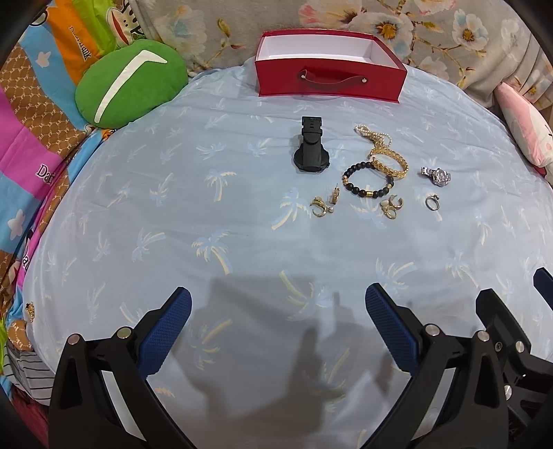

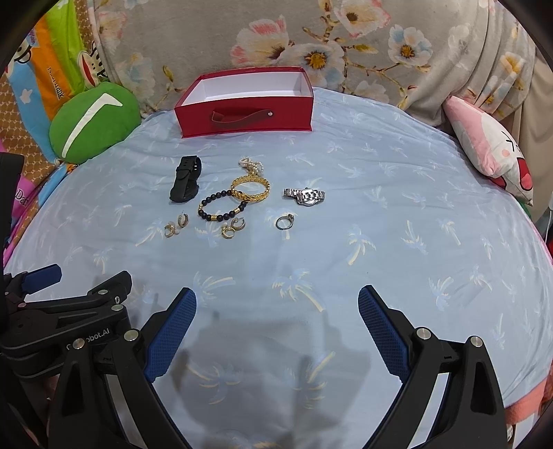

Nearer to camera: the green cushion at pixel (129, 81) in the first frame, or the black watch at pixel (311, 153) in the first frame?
black watch

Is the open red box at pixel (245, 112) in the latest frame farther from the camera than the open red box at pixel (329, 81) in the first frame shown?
Yes.

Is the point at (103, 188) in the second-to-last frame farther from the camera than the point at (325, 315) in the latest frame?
Yes.

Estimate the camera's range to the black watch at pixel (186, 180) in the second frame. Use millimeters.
295

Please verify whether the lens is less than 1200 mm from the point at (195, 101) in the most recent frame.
Yes.

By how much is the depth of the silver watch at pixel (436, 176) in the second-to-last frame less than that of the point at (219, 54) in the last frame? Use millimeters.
240

